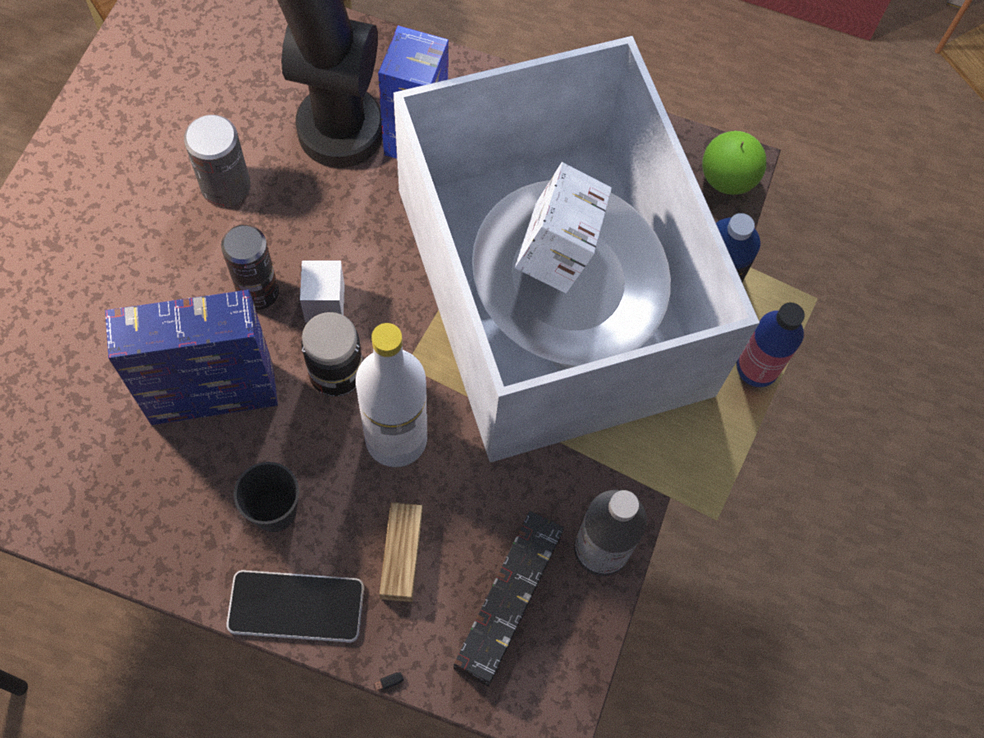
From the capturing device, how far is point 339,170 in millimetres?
1613

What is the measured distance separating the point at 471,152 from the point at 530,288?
0.236m

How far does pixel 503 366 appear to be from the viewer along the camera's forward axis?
150.8 centimetres

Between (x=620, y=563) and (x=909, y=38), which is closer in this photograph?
(x=620, y=563)

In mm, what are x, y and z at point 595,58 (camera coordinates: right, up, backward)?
(126, 377, -1451)

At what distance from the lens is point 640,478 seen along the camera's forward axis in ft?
4.794

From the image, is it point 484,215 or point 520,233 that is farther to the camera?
point 484,215

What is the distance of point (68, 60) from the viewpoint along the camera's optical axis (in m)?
2.674

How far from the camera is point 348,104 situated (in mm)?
1528

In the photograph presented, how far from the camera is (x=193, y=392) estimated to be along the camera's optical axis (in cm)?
139.3

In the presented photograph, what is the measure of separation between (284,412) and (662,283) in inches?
19.24

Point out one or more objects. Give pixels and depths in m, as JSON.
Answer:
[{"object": "phone", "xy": [295, 606], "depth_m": 1.376}, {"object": "jar", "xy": [331, 353], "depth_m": 1.387}]

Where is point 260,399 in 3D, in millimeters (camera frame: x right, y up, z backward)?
(-281, -37, -1450)

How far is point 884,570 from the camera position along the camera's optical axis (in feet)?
7.546

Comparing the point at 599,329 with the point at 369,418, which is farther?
the point at 599,329

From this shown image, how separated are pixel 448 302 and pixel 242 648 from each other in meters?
1.042

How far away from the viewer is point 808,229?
258.7cm

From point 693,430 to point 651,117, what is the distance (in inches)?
15.25
